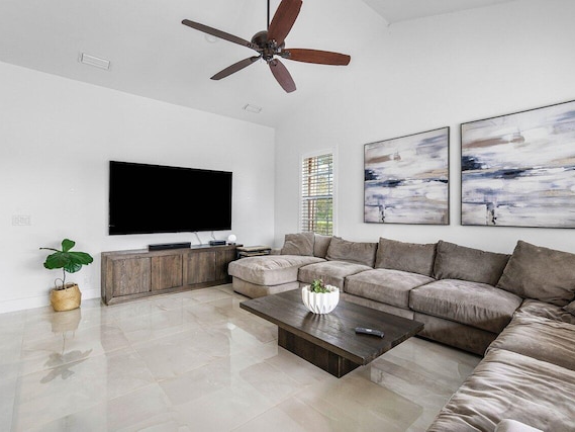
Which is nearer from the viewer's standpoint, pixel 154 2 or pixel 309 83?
pixel 154 2

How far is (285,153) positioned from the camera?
19.1 feet

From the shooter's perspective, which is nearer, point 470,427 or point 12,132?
point 470,427

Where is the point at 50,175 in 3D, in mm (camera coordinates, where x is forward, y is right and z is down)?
(3806, -3014, -513)

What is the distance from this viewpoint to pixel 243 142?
561 cm

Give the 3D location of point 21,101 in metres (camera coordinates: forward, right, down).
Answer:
(3.62, -3.20, -1.38)

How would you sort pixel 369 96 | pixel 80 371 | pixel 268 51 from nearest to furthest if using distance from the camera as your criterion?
pixel 80 371 < pixel 268 51 < pixel 369 96

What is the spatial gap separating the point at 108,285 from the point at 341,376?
317 cm

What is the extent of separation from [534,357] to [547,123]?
92.6 inches

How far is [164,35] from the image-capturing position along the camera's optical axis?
345 cm

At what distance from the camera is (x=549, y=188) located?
2734mm

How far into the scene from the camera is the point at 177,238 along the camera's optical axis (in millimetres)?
4819

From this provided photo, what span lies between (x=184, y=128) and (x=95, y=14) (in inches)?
76.4

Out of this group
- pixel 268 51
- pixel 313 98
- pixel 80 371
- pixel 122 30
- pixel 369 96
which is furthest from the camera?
pixel 313 98

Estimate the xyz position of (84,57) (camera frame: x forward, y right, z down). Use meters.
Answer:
(3.54, -2.41, -1.89)

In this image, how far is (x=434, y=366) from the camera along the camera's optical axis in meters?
2.26

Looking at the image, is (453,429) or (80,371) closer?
(453,429)

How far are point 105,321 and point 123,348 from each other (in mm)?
851

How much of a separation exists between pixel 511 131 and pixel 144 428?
3965 millimetres

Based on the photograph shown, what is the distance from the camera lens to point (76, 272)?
396 centimetres

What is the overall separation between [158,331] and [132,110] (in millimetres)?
3199

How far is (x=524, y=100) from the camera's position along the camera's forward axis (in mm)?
2900

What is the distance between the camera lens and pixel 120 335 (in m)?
2.87
